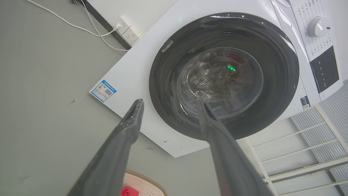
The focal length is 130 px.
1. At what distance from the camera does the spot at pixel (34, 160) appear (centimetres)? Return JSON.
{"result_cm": 37.6}
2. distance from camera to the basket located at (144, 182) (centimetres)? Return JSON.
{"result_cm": 46.1}
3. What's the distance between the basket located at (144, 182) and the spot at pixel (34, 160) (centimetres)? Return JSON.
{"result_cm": 34.6}
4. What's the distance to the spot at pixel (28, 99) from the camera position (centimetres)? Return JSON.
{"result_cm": 44.6}
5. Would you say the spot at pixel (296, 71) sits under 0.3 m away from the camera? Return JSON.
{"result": false}
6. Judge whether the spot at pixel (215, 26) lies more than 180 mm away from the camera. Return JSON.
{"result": true}
